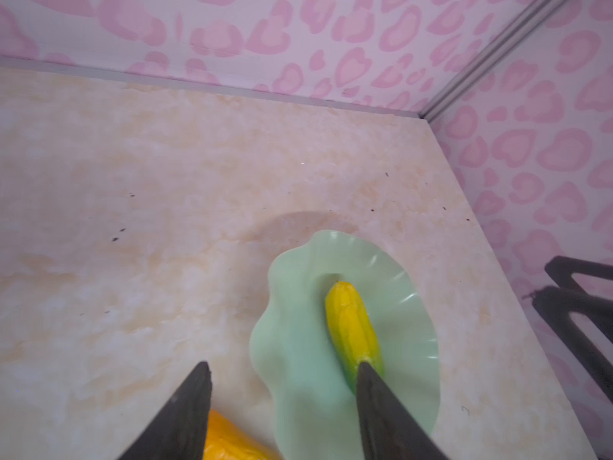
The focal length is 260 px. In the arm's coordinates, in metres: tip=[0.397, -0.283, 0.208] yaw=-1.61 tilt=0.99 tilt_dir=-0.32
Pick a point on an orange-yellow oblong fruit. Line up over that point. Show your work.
Orange-yellow oblong fruit: at (228, 444)
Spot straight below the gripper: (203, 372)
Error right in the picture ~ 0.020 m
Error up in the picture ~ -0.048 m
Picture right, in the arm's axes = (cos(yaw), sin(yaw)) = (cos(-1.61), sin(-1.61)) = (-0.039, -0.999)
Picture up, in the arm's axes = (-sin(yaw), cos(yaw)) = (0.999, -0.039)
Move = error right * picture right + error up * picture up = 0.020 * (-0.039, -0.999) + (-0.048) * (0.999, -0.039) = (-0.049, -0.018) m
Target = tip + move = (0.397, -0.283) + (-0.049, -0.018) = (0.348, -0.301) m
Length of the move = sqrt((-0.049)**2 + (-0.018)**2) = 0.052 m
Lined up before the move (within 0.02 m)? 0.052 >= 0.02, so no
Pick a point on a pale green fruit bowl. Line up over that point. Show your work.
Pale green fruit bowl: at (295, 361)
Spot straight below the gripper: (203, 372)
Error right in the picture ~ 0.099 m
Error up in the picture ~ 0.009 m
Picture right, in the arm's axes = (cos(yaw), sin(yaw)) = (cos(-1.61), sin(-1.61)) = (-0.039, -0.999)
Picture up, in the arm's axes = (-sin(yaw), cos(yaw)) = (0.999, -0.039)
Move = error right * picture right + error up * picture up = 0.099 * (-0.039, -0.999) + 0.009 * (0.999, -0.039) = (0.005, -0.099) m
Target = tip + move = (0.397, -0.283) + (0.005, -0.099) = (0.402, -0.382) m
Length of the move = sqrt(0.005**2 + (-0.099)**2) = 0.099 m
Lined up before the move (within 0.02 m)? 0.099 >= 0.02, so no
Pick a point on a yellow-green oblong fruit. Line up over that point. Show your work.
Yellow-green oblong fruit: at (348, 323)
Spot straight below the gripper: (203, 372)
Error right in the picture ~ 0.145 m
Error up in the picture ~ 0.044 m
Picture right, in the arm's axes = (cos(yaw), sin(yaw)) = (cos(-1.61), sin(-1.61)) = (-0.039, -0.999)
Picture up, in the arm's axes = (-sin(yaw), cos(yaw)) = (0.999, -0.039)
Move = error right * picture right + error up * picture up = 0.145 * (-0.039, -0.999) + 0.044 * (0.999, -0.039) = (0.038, -0.147) m
Target = tip + move = (0.397, -0.283) + (0.038, -0.147) = (0.435, -0.430) m
Length of the move = sqrt(0.038**2 + (-0.147)**2) = 0.152 m
Lined up before the move (within 0.02 m)? 0.152 >= 0.02, so no
